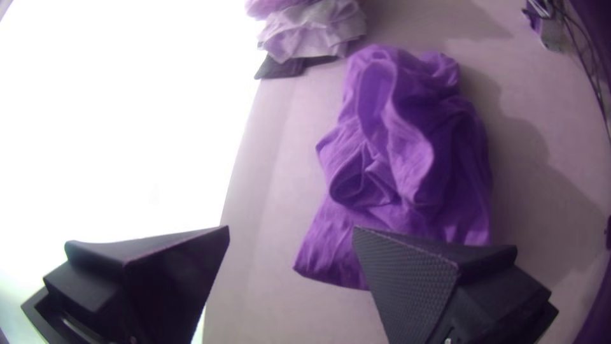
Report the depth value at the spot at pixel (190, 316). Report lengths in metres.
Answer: Approximately 0.067 metres.
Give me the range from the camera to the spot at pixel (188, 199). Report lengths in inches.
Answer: Somewhere near 20.7 inches.
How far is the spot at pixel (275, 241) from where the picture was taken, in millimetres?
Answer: 345 millimetres or so.
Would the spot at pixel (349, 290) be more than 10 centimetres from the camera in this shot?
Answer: Yes
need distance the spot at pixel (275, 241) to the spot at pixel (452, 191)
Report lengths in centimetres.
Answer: ~26.8 centimetres
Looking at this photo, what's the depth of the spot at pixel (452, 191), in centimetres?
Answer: I'd say 15.7 centimetres.
